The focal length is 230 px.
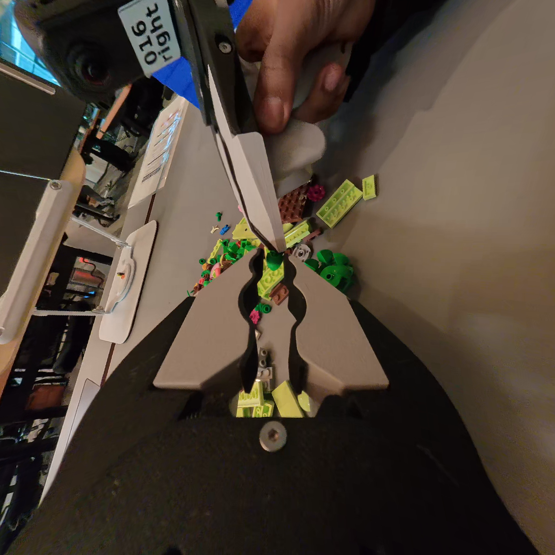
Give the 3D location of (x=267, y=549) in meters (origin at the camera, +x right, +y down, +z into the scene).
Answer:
(-0.002, 0.043, 0.037)

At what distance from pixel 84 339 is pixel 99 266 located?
573mm

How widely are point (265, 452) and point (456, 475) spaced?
0.040m

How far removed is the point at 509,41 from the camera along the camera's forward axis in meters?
0.134

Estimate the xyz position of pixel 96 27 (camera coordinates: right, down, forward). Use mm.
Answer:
(-98, -137, 127)

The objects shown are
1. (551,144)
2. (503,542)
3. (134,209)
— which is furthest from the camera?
(134,209)

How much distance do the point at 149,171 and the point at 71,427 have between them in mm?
561

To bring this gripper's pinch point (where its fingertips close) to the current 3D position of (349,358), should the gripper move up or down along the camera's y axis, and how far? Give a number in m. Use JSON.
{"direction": "down", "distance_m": 0.039}

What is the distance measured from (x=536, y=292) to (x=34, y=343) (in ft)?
6.747

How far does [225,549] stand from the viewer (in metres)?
0.037

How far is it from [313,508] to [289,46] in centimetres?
18.2

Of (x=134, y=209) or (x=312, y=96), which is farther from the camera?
(x=134, y=209)

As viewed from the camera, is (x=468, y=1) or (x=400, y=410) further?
(x=468, y=1)

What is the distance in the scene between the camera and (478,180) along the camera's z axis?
12.5cm

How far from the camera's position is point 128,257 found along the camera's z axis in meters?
0.463

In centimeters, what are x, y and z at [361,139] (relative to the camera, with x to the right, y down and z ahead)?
(6.6, -10.8, 18.2)

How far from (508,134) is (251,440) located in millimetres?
183

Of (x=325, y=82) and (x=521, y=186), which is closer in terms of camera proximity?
(x=521, y=186)

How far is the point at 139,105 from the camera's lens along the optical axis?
6.867 feet

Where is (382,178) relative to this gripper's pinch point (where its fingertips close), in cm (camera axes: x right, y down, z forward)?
(7.3, -5.5, 0.9)

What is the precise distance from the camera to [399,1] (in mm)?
156

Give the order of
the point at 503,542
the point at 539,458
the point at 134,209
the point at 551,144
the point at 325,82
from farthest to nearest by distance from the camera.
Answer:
1. the point at 134,209
2. the point at 325,82
3. the point at 551,144
4. the point at 539,458
5. the point at 503,542

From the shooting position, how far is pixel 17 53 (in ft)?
14.256

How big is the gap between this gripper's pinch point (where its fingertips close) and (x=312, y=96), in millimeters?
109

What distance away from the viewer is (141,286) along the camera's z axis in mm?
392

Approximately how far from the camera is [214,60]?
0.107m

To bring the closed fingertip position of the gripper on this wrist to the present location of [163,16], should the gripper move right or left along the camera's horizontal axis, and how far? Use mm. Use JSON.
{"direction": "left", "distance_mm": 70}
